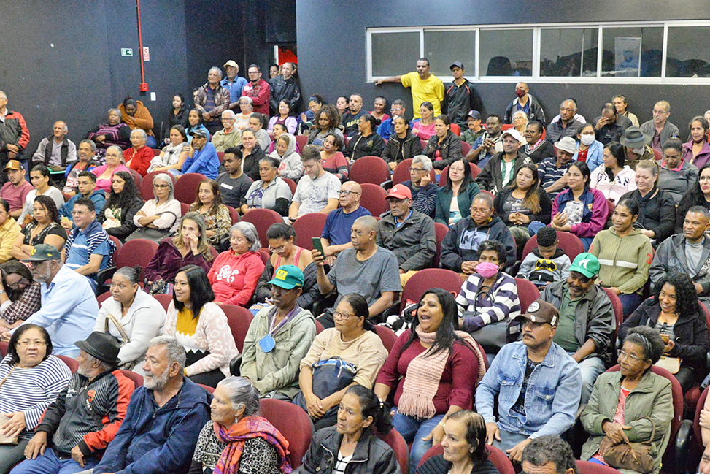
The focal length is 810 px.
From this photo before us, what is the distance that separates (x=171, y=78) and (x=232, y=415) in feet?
36.2

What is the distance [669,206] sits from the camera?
18.6 feet

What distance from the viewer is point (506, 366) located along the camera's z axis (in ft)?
12.3

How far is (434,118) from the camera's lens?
10.3 metres

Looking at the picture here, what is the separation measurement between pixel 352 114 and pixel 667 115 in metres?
4.18

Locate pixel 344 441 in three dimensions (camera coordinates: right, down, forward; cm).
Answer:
(-4, 86, 334)

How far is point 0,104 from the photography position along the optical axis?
1049 cm

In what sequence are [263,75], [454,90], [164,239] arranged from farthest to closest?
1. [263,75]
2. [454,90]
3. [164,239]

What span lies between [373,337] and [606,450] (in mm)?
1344

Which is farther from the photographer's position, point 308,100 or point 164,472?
point 308,100

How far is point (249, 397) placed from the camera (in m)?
3.51

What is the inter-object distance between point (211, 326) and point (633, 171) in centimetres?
383

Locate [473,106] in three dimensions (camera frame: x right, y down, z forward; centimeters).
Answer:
(158, -172, 1080)

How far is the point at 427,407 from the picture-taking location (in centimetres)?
387

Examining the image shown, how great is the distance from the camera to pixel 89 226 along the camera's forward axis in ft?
21.2

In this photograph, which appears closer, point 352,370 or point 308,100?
point 352,370

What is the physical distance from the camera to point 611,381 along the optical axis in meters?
3.57

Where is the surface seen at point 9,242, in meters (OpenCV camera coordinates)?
(-2.70, 0.05, 6.57)

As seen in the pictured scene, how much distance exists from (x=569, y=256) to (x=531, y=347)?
5.83ft

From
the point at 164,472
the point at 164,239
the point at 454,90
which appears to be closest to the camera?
the point at 164,472

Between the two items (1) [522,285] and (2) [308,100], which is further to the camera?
(2) [308,100]

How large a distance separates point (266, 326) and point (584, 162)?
370 cm

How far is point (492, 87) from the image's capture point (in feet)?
35.2
